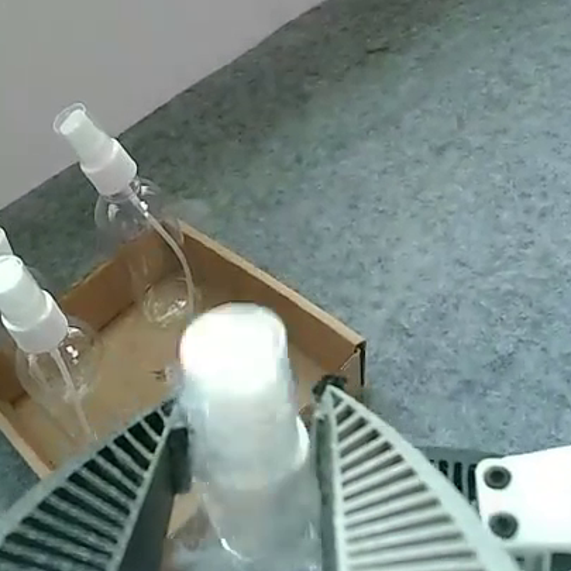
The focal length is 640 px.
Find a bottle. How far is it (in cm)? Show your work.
Location: (134, 222)
Edge pixels: (99, 229), (164, 194)
Apparent span = sqrt((164 - 99)**2 + (229 - 194)**2) = 74 px
True span ~ 4.0 cm
Distance from the camera = focal length * true span / apparent span = 640 * 4.0 / 74 = 34.6 cm
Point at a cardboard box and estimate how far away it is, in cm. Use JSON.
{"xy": [141, 348], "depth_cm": 37.5}
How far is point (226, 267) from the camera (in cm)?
35.7
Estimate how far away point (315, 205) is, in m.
0.422
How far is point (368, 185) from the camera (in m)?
0.423
